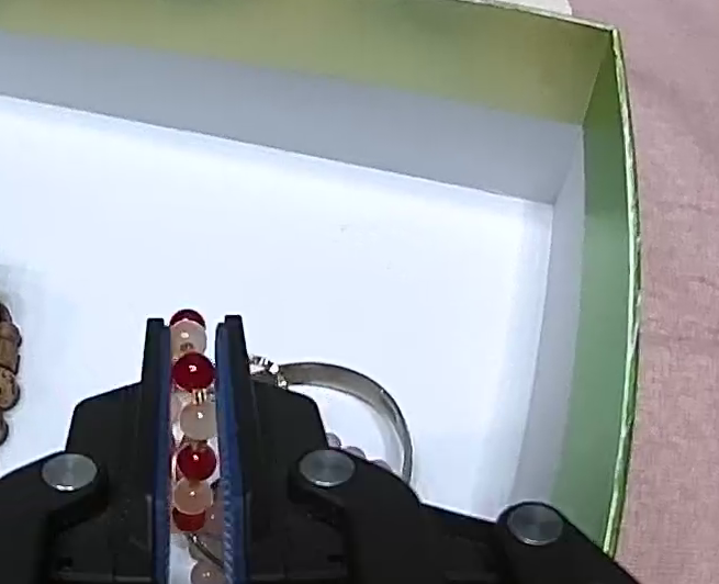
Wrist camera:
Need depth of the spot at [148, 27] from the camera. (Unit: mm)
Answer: Its depth is about 194 millimeters.
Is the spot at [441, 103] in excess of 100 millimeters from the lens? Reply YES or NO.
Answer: YES
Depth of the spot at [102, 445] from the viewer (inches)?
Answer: 3.3 inches or so.
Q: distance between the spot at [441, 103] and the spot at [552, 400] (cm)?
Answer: ~9.2 centimeters
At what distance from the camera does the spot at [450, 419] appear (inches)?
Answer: It's 7.2 inches away.
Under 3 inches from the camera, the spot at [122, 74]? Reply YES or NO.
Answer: NO
